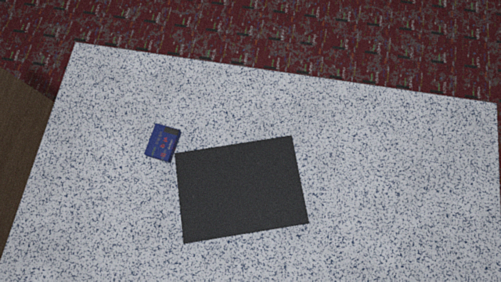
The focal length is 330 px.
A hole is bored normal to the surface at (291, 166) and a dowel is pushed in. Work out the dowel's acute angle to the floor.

90 deg

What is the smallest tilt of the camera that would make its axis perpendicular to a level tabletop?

15 deg

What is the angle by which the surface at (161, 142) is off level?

0 deg

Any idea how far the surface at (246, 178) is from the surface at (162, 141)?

14.8 cm

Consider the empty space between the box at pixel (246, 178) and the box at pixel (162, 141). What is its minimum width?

0.7 cm

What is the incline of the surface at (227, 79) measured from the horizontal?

0 deg

